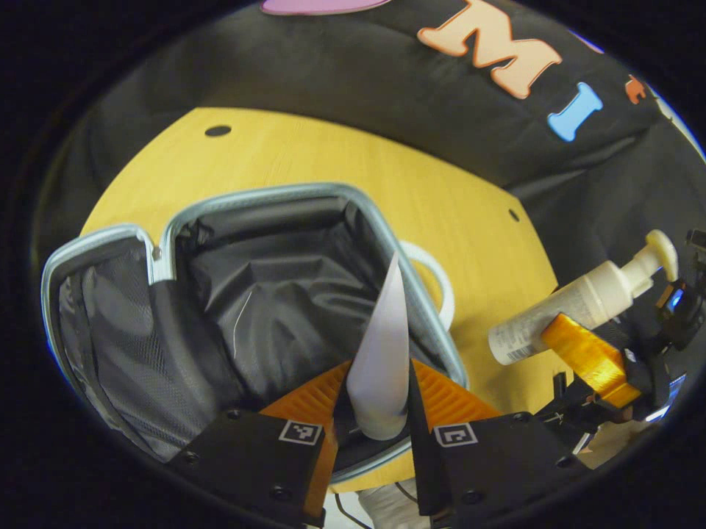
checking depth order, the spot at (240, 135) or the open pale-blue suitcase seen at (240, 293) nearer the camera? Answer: the open pale-blue suitcase seen at (240, 293)
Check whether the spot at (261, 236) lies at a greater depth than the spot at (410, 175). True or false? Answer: false
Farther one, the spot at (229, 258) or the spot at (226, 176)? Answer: the spot at (226, 176)
